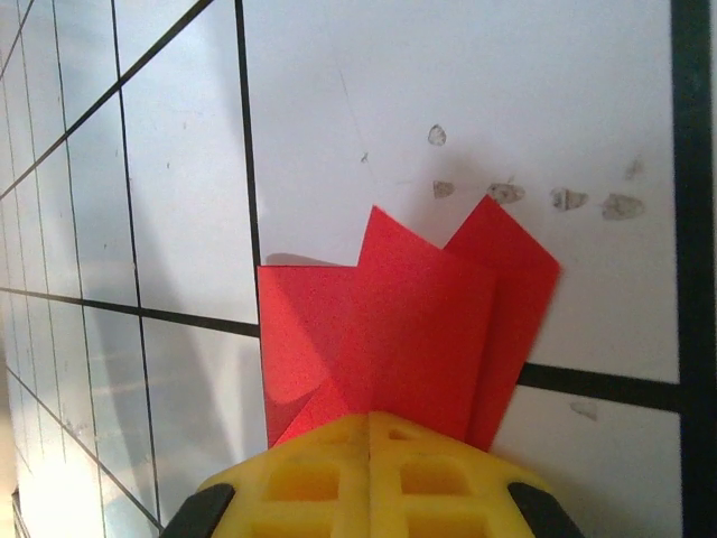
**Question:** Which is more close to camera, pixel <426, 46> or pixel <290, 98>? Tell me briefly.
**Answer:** Pixel <426, 46> is closer to the camera.

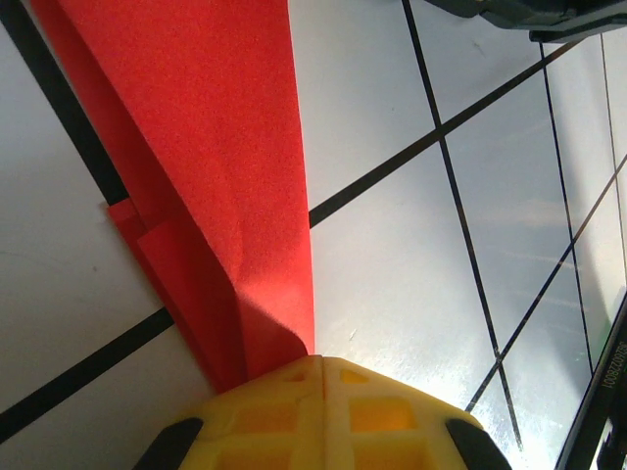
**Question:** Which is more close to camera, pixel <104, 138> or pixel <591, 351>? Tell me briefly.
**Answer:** Pixel <104, 138> is closer to the camera.

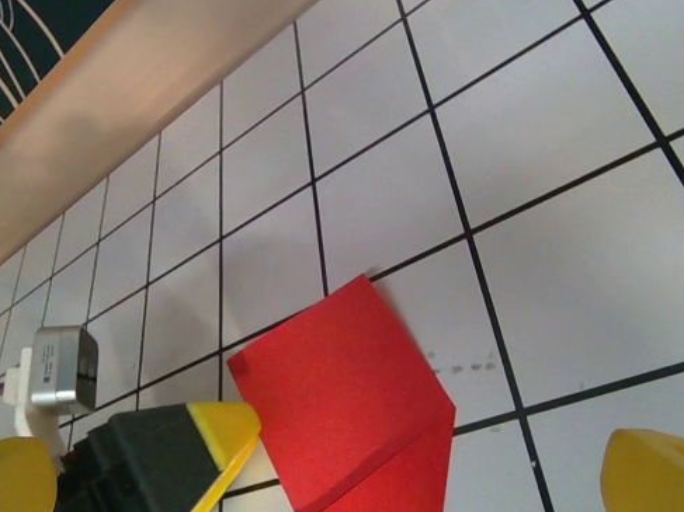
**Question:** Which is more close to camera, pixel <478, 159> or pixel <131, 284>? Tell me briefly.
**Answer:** Pixel <478, 159> is closer to the camera.

